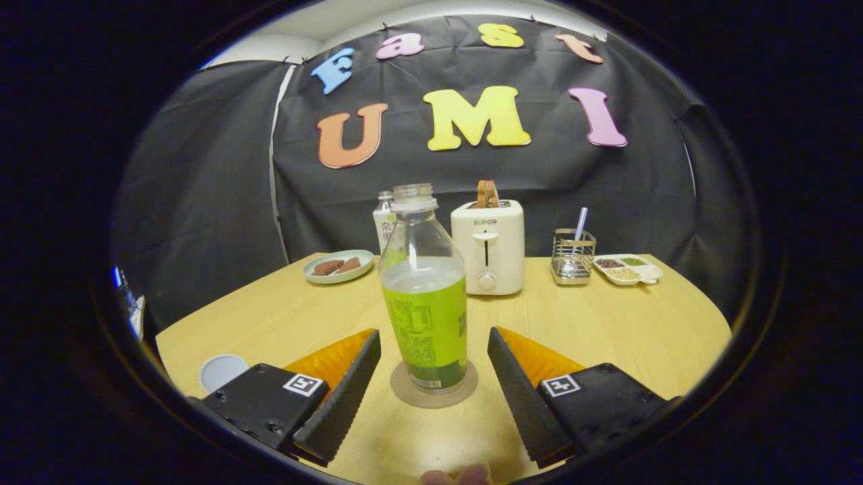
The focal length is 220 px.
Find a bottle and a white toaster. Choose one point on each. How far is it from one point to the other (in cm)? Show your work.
Bottle: at (421, 267), depth ≈ 14.2 cm
White toaster: at (487, 228), depth ≈ 36.3 cm
Difference across the image ≈ 10.8 cm
Depth difference = 36.3 - 14.2 = 22.1 cm
Total distance = √(difference across the image² + depth difference²) = √(10.8² + 22.1²) = 24.6 cm
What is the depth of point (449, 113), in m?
0.583
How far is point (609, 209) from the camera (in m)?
0.517
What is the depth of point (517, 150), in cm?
56.7
